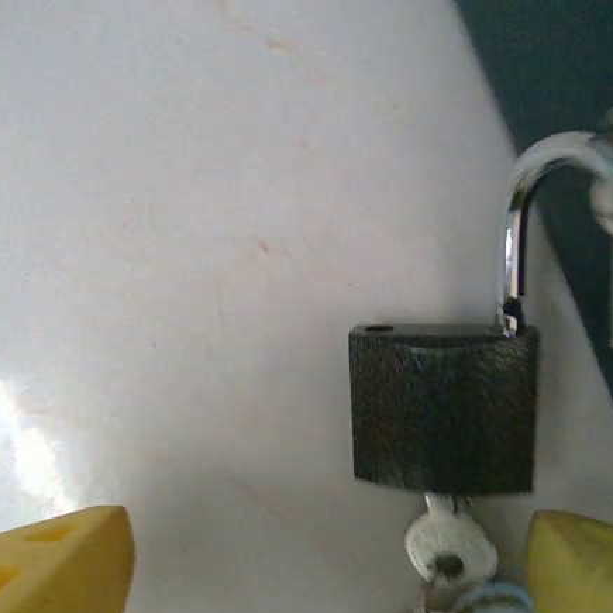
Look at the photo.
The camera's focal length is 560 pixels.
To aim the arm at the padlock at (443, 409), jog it 19 millimeters right and 20 millimeters up.
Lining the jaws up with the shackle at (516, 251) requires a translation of 31 millimeters right and 43 millimeters up.
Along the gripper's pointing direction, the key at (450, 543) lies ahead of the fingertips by 11 millimeters.
